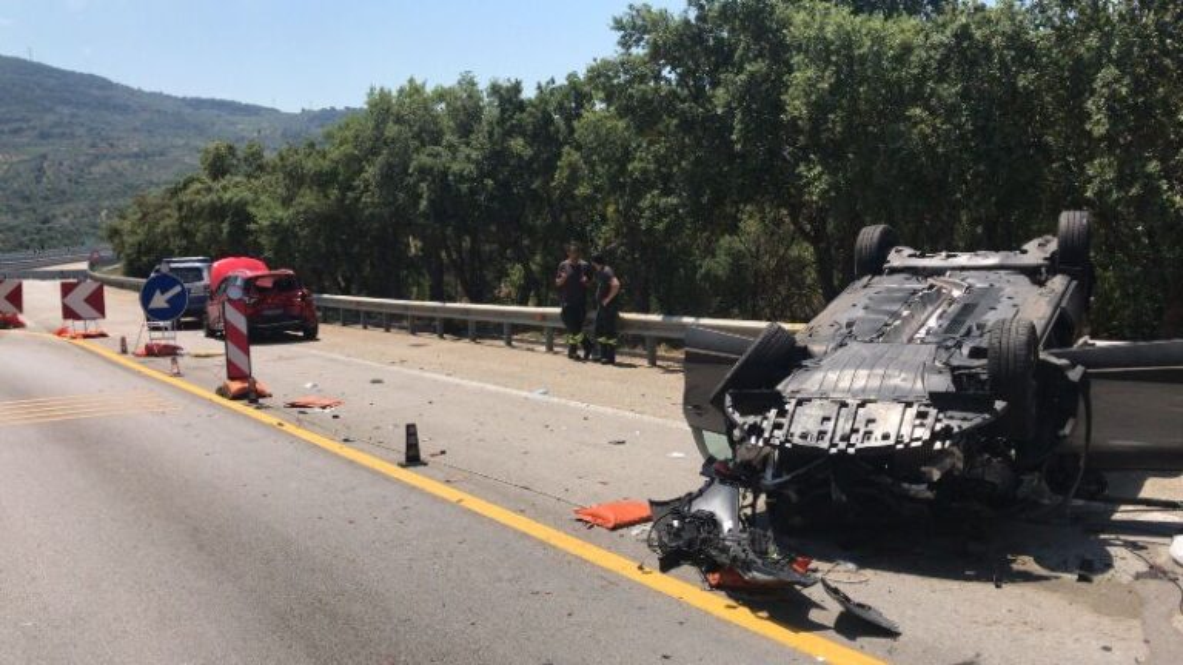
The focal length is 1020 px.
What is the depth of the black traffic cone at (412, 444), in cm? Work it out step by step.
Opposite edges: (406, 423), (415, 466)
Real size ≈ 36.6 cm
Apparent size = √((415 − 406)² + (466 − 423)²) = 44 px
Depth = focal length × real size / apparent size = 1020 × 36.6 / 44 = 848.5 cm
